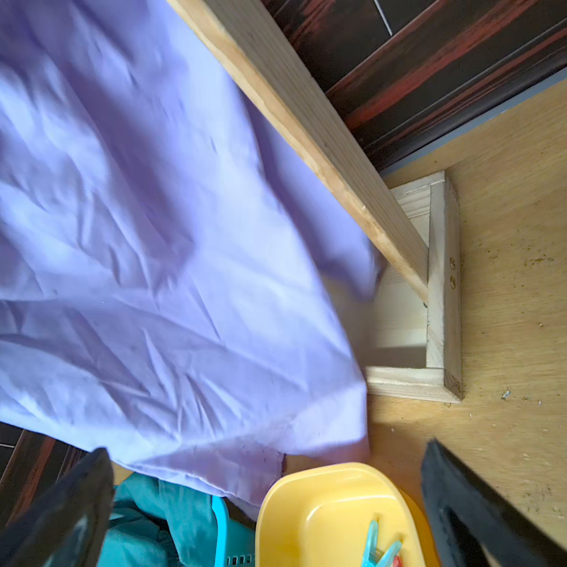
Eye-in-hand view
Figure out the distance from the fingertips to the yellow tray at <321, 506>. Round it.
Around 0.31 m, I'd say.
